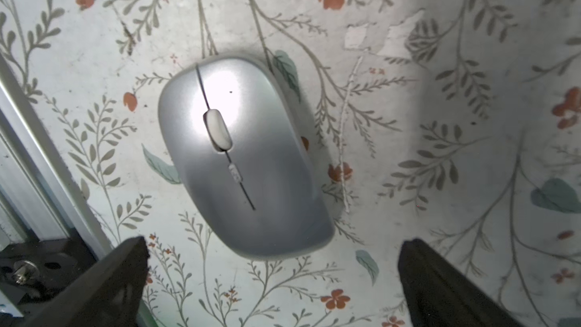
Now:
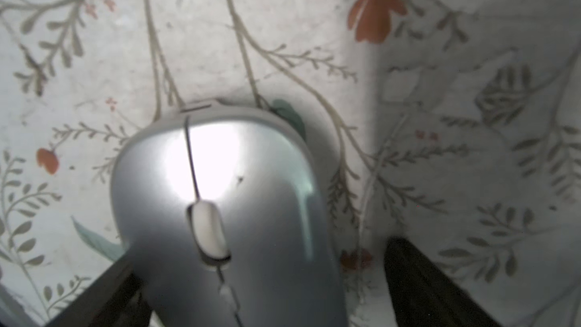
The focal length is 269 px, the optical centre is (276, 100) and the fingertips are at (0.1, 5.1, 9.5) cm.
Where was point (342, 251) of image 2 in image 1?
[329, 165]
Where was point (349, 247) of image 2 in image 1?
[334, 161]
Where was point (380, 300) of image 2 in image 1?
[361, 209]
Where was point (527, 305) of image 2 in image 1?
[473, 209]
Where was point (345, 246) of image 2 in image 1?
[331, 161]
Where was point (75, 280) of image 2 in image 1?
[140, 198]
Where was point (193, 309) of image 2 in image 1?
[213, 188]
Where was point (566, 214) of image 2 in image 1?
[484, 128]
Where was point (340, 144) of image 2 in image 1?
[320, 80]
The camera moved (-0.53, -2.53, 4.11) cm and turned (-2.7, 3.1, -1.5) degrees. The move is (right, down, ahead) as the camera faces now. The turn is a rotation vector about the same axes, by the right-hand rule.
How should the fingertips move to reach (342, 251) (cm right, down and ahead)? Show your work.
In image 1: (329, 165)
Lens distortion: small
Without the rotation = (329, 165) rotated by (2.7, -3.1, 1.5) degrees = (312, 152)
Parallax in y = 152 - 251 = -99 px
Pixels from centre = 152 - 100 = 52 px
Depth = (focal length · move down - pixels from centre · move ahead) / parallax = (269 · (-2.53) - 52 · 4.11) / (-99) = (-680.57 - 213.72) / (-99) = -894.29 / (-99) = 9.0 cm
Right of the camera ≈ 2.2 cm
Down from the camera ≈ 4.8 cm
From the fingertips = (right, down, depth) - fingertips = (2.2, 4.8, 9.0) - (0.1, 5.1, 9.5) = (2.1, -0.3, -0.5) cm
Between the fingers? maybe
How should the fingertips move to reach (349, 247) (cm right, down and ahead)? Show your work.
In image 1: (334, 161)
Lens distortion: small
Without the rotation = (334, 161) rotated by (2.7, -3.1, 1.5) degrees = (317, 149)
Parallax in y = 149 - 247 = -98 px
Pixels from centre = 149 - 100 = 49 px
Depth = (focal length · move down - pixels from centre · move ahead) / parallax = (269 · (-2.53) - 49 · 4.11) / (-98) = (-680.57 - 201.39) / (-98) = -881.96 / (-98) = 9.0 cm
Right of the camera ≈ 2.4 cm
Down from the camera ≈ 4.6 cm
From the fingertips = (right, down, depth) - fingertips = (2.4, 4.6, 9.0) - (0.1, 5.1, 9.5) = (2.3, -0.5, -0.5) cm
Between the fingers? maybe
